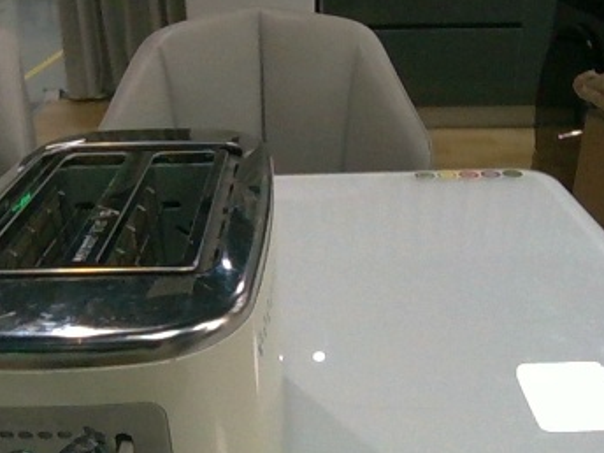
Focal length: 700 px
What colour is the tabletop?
The tabletop is white.
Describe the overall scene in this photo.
A two-slot toaster with a shiny metal top stands on the left side of a glossy table with a rounded corner. A padded chair is tucked up behind the table, and a curtain and dark panels can be seen in the background.
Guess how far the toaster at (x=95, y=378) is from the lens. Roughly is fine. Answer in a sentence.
Its depth is about 0.25 meters.
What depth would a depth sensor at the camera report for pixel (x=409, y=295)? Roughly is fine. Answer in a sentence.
The depth is 0.63 meters.
